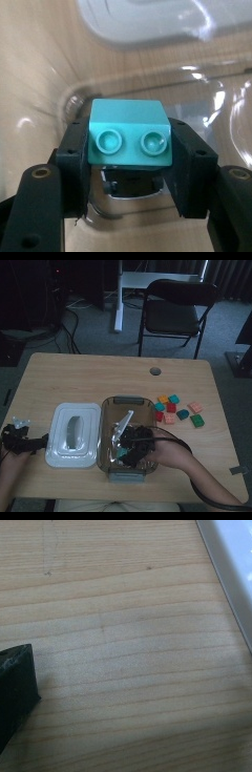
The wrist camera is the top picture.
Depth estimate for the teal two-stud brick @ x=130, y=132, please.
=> 9.9 centimeters
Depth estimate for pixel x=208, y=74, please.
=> 20.0 centimeters
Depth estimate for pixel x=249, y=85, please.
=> 20.2 centimeters
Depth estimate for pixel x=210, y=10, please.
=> 20.0 centimeters
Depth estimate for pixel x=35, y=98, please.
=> 19.0 centimeters
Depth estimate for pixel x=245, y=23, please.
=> 20.3 centimeters
